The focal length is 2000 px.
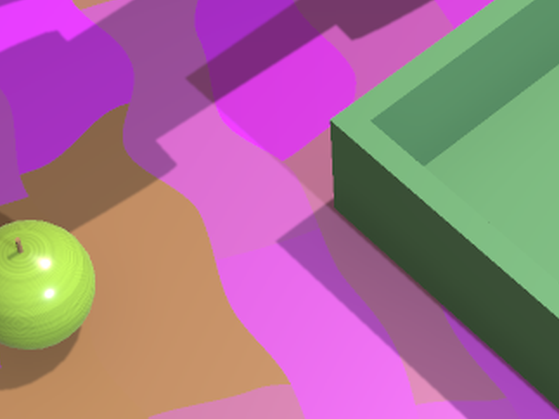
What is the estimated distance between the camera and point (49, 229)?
97.4cm

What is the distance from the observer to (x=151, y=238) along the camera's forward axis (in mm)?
1033

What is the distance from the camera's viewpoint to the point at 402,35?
43.40 inches

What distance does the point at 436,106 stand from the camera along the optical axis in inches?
39.91

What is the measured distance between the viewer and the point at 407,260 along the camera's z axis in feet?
3.288
